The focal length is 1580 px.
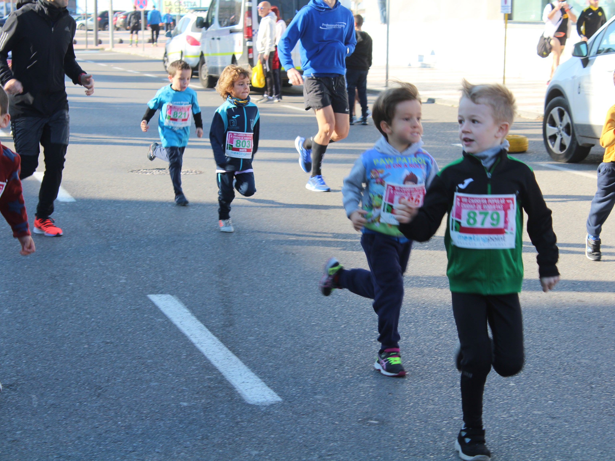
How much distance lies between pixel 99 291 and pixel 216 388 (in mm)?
3165

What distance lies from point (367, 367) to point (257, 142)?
20.1 ft

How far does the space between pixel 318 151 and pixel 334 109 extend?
557mm

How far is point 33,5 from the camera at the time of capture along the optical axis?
40.7 feet

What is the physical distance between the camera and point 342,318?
9.61 meters

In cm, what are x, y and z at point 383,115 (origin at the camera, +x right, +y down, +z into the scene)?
(37, -55, 758)

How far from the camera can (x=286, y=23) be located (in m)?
36.3

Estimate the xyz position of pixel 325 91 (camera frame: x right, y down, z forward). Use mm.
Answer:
(183, -1419, 16155)

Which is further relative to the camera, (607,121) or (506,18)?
(506,18)

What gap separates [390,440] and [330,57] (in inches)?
398

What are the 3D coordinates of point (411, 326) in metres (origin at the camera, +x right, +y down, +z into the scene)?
(0.61, 0.57, 9.35)

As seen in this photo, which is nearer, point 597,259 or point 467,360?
point 467,360

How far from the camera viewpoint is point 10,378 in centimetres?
777

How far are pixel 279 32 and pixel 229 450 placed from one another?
91.7 ft

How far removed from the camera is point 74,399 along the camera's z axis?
24.0 ft

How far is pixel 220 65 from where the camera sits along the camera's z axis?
125ft

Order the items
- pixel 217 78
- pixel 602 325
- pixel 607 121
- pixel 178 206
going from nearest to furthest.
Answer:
pixel 602 325
pixel 607 121
pixel 178 206
pixel 217 78

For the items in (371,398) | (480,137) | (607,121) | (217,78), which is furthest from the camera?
(217,78)

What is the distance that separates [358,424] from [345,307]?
3.23 m

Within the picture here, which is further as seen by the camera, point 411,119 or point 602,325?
point 602,325

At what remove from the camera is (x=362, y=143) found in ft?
78.0

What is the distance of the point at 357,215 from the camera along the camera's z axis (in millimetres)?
7198

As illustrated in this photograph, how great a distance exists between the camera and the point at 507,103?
619 centimetres
